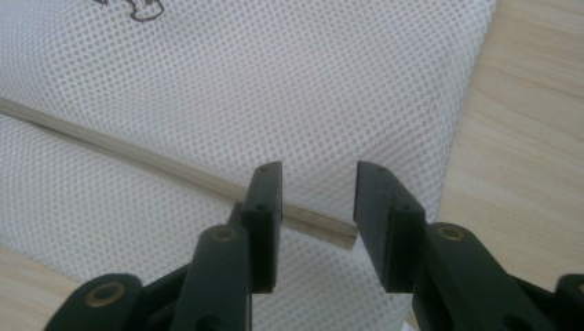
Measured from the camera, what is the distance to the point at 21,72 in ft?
0.605

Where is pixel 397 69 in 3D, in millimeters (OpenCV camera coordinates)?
(58, -53, 165)

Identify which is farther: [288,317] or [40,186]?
[40,186]

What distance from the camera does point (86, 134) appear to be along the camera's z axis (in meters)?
0.182

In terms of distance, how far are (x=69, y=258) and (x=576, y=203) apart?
0.929 ft

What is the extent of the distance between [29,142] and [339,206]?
192 millimetres

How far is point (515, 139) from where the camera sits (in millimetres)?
164

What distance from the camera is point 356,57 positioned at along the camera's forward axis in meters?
0.169

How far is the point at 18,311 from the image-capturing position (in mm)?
180

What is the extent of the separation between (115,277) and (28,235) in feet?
0.545

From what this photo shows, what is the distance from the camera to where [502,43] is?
170 millimetres

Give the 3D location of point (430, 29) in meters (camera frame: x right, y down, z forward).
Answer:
(0.078, -0.076, 0.167)

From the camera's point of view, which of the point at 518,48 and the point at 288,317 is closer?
the point at 288,317

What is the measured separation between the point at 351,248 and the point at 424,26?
0.129 m

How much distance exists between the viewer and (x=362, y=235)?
101 mm

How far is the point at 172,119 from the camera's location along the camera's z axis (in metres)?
0.176

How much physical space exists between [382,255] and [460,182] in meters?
0.110

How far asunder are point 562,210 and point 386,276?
14.4cm

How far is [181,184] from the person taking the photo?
169 mm

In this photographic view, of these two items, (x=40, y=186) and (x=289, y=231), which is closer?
(x=289, y=231)

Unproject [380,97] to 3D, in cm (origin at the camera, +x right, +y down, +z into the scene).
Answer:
(4.9, -3.7, 16.3)
